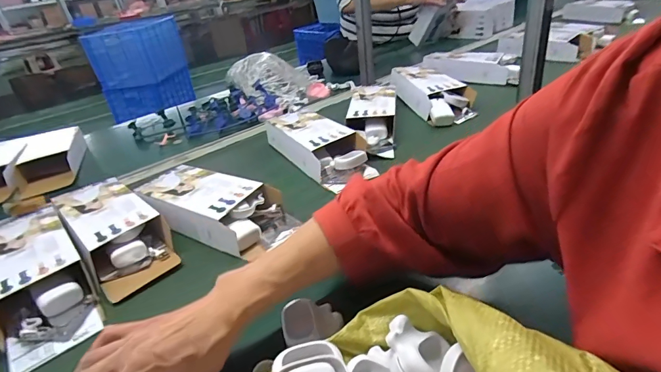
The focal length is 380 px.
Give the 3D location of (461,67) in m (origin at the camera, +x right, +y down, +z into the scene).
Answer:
(0.331, -0.300, 0.970)

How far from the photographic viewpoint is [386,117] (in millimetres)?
745

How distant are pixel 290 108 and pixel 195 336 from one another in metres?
0.707

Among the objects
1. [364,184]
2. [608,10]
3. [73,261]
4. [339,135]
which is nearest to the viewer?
[364,184]

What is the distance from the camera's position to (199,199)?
55.5 centimetres

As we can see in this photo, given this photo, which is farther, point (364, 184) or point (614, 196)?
point (364, 184)

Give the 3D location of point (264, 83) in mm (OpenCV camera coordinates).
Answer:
(-166, -257, 965)

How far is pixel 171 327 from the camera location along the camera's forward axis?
0.324 meters

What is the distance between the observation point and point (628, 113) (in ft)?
0.707

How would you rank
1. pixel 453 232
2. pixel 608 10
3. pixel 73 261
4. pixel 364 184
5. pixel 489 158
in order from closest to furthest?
1. pixel 489 158
2. pixel 453 232
3. pixel 364 184
4. pixel 73 261
5. pixel 608 10

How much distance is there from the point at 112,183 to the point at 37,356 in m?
0.293

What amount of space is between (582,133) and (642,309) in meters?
0.109

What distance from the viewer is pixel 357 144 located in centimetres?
69.3

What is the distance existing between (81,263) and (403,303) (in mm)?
392

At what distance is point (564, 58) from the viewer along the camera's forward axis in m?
1.040

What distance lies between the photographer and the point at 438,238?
0.365 meters

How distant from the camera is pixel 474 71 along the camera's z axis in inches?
37.52

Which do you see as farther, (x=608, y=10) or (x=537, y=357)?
(x=608, y=10)

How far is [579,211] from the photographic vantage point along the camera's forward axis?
0.251m

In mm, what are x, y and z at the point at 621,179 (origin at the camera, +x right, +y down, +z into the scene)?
(174, -4, 230)

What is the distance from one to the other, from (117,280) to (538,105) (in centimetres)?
51.8

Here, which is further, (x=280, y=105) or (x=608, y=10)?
(x=608, y=10)

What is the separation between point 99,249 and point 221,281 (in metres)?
0.237
